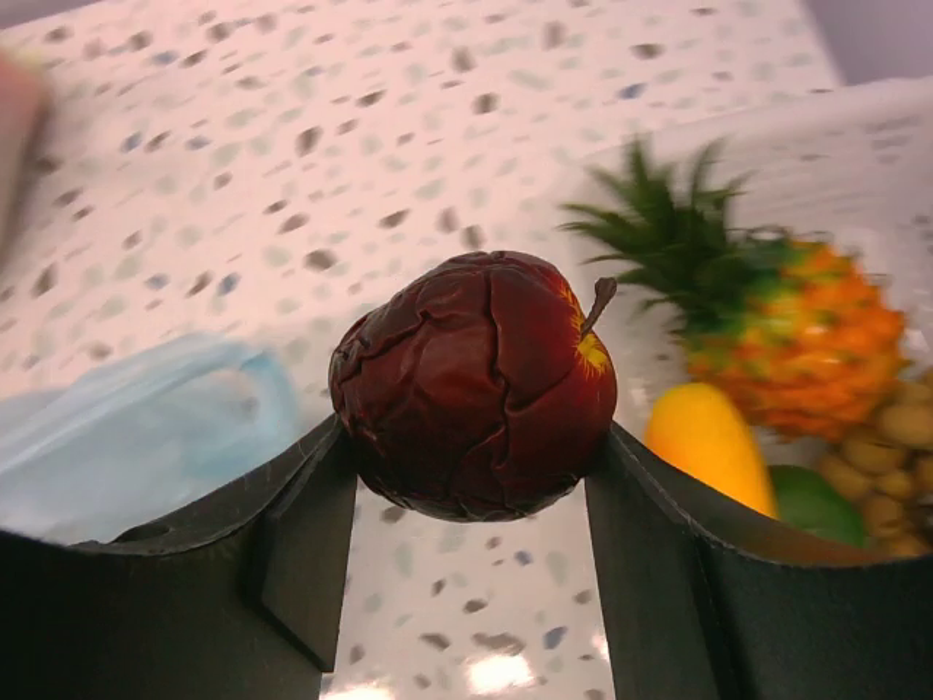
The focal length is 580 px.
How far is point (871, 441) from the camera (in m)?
0.284
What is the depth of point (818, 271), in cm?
27.0
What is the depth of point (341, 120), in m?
0.444
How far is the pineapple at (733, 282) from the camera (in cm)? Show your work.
Actual span ≈ 17.4 cm
Endpoints: (608, 172), (875, 407)
Span in pixels = √((875 - 608)² + (407 - 172)²) = 356 px
Distance = focal length × actual span / span in pixels = 580 × 17.4 / 356 = 28.3 cm
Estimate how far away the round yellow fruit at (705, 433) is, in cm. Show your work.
Actual span ≈ 5.9 cm
Endpoints: (655, 404), (766, 468)
Span in pixels = √((766 - 655)² + (468 - 404)²) = 128 px
Distance = focal length × actual span / span in pixels = 580 × 5.9 / 128 = 26.7 cm
